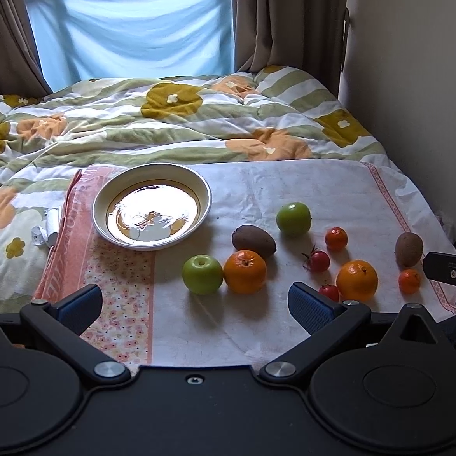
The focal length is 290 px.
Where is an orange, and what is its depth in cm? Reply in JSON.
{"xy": [245, 267], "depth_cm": 36.4}
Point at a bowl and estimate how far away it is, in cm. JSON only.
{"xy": [152, 205], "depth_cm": 50.1}
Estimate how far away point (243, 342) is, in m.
0.336
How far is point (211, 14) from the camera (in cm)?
131.8
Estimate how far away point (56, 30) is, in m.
1.282
